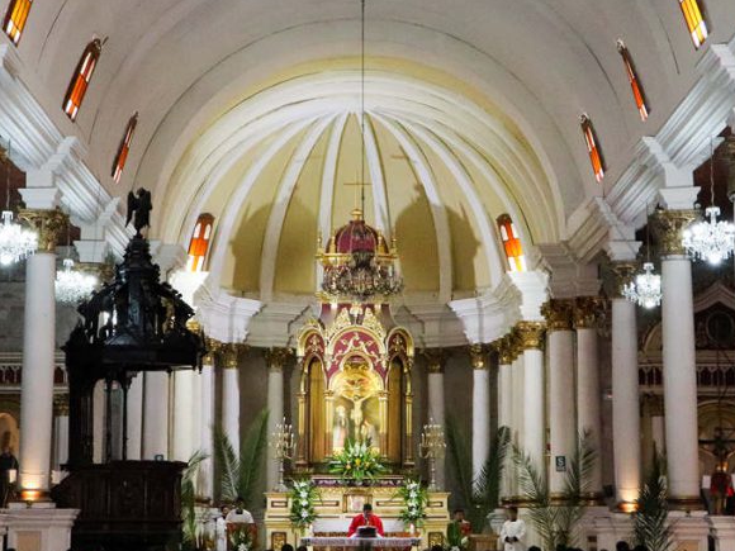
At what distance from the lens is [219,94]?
26.5 meters

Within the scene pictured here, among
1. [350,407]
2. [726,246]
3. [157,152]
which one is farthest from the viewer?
[350,407]

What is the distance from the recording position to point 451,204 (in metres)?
34.1

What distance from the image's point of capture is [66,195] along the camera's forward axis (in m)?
21.9

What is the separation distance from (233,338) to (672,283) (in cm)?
1467

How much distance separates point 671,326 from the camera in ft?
67.2

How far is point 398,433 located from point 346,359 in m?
2.04

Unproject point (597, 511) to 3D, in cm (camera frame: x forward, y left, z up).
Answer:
(2485, -357, -365)

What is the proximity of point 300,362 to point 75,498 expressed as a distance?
13.4 metres

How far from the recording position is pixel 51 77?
62.7 ft

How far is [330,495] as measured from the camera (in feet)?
98.2

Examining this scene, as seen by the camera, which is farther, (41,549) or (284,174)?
(284,174)

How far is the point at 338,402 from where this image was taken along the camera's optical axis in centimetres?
3273

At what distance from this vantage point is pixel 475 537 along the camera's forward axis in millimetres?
29115

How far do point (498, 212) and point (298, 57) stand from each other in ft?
23.4

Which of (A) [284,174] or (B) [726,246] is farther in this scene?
(A) [284,174]

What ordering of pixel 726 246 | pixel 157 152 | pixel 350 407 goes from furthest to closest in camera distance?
pixel 350 407 → pixel 157 152 → pixel 726 246

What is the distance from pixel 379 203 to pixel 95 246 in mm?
11048

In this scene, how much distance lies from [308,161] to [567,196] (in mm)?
8151

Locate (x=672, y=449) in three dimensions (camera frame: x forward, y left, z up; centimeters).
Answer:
(2035, -387, -220)

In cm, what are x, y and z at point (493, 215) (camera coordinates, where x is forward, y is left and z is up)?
(3302, -262, 124)

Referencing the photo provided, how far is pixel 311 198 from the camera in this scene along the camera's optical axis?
34.4 m

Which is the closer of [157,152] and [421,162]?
[157,152]
